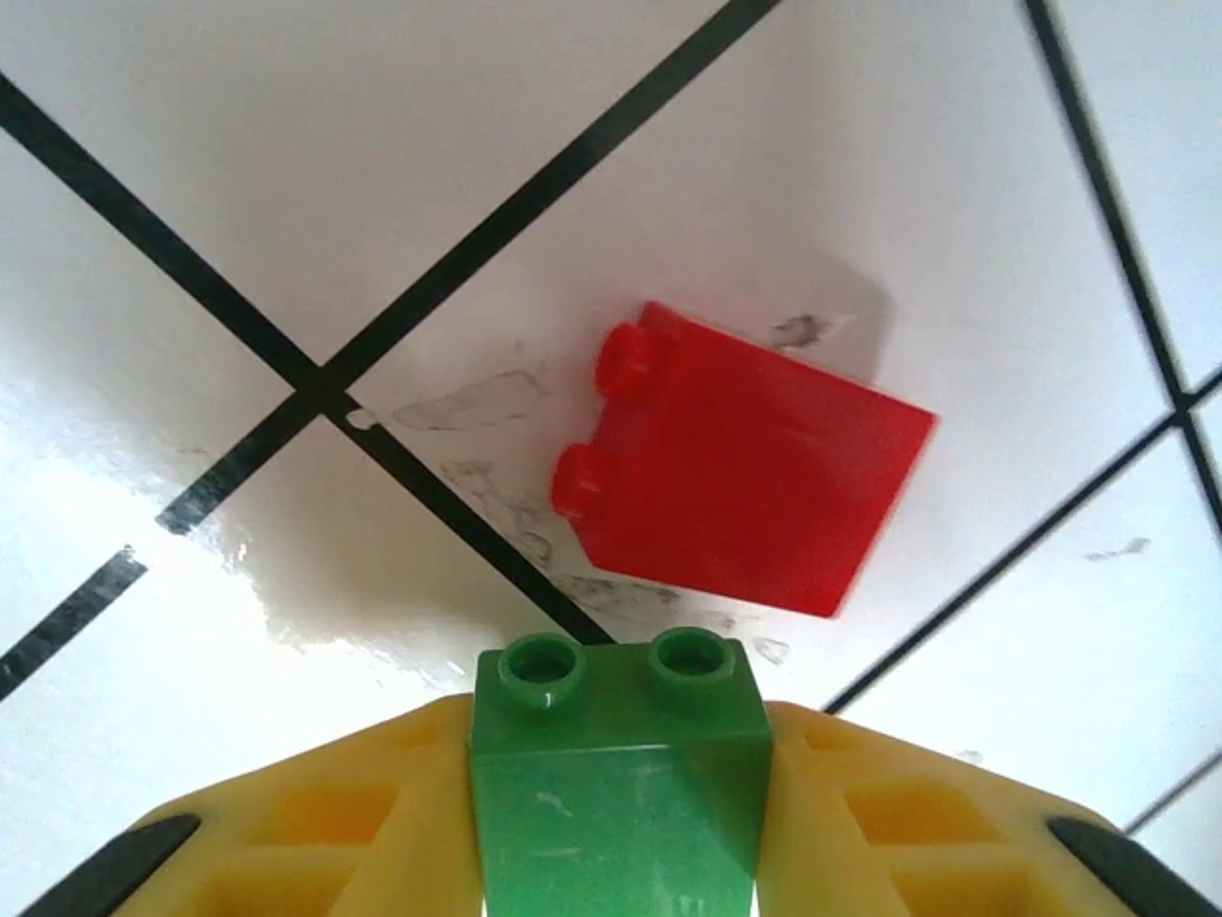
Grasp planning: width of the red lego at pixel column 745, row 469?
It measures about 4.1 centimetres.
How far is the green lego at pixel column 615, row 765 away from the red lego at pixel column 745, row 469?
Estimated: 3.7 centimetres.
